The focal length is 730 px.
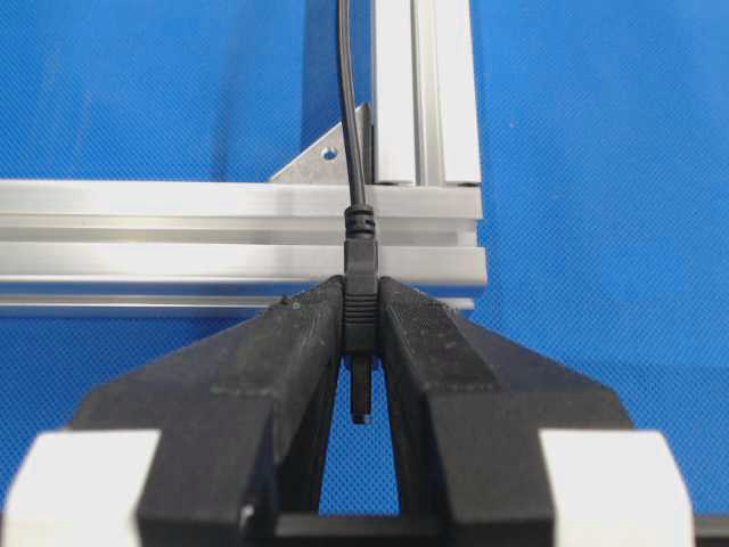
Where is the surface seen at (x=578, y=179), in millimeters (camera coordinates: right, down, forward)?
(73, -29, 235)

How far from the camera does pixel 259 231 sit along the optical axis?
0.195 metres

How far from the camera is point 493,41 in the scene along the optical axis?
0.839 feet

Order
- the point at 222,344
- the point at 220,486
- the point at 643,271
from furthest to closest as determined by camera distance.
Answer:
the point at 643,271
the point at 222,344
the point at 220,486

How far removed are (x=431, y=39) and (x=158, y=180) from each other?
3.78 inches

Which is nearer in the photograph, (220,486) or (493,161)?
(220,486)

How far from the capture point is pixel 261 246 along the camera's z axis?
7.59 inches

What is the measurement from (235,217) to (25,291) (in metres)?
0.059

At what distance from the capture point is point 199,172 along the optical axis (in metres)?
0.229

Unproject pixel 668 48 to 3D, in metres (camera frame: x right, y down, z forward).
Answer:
(0.113, -0.079, 0.258)

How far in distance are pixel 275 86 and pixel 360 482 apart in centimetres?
13.2

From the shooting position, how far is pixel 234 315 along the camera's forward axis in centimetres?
20.7

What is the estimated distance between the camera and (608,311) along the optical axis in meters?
0.217

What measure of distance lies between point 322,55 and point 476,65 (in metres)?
0.053

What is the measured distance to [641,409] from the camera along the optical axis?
205 mm

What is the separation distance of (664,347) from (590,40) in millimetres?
114

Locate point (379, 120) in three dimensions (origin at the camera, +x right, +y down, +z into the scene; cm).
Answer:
(0.8, -4.4, 21.3)

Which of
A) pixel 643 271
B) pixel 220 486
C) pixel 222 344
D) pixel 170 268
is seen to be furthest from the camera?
pixel 643 271

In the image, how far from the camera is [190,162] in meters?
0.231

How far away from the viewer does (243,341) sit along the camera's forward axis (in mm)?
99

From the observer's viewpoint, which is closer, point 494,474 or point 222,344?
point 494,474

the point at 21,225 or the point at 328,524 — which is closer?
the point at 328,524

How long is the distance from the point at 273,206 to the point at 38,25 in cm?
12.3
